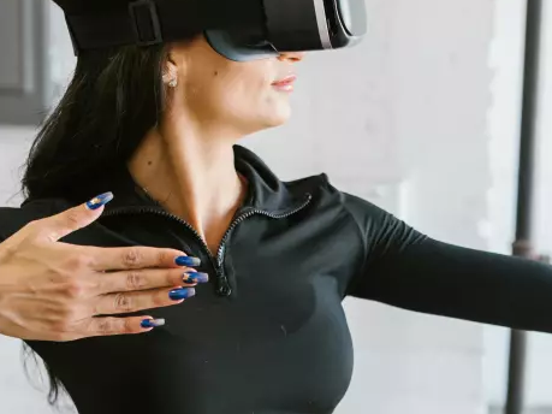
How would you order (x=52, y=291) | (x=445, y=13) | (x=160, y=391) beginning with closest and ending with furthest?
(x=52, y=291), (x=160, y=391), (x=445, y=13)

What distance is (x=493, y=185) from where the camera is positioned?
3.27 metres

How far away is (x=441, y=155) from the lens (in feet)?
8.22

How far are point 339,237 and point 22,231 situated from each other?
1.63 ft

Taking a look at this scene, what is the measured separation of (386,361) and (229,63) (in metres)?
1.60

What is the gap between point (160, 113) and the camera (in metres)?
1.18

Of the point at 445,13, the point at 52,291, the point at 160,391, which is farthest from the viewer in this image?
the point at 445,13

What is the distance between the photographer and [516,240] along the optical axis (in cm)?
227

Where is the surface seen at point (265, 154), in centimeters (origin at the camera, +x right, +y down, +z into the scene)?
(-3, -15, 254)

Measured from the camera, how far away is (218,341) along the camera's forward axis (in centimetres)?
114

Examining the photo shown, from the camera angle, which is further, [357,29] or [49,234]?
[357,29]

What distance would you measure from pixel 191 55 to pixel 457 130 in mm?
1463

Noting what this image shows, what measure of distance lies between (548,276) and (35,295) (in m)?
0.75

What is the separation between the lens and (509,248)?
285 cm

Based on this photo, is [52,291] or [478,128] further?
[478,128]

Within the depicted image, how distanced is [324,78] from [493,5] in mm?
499

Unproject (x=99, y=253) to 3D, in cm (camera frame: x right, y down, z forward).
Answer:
(-17, 5, 90)

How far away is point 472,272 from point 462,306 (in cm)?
5

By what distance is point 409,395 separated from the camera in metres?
2.59

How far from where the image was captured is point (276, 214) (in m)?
1.25

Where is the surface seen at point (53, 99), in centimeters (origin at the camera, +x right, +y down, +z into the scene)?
(-61, -30, 258)

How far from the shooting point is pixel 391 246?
1.34 meters
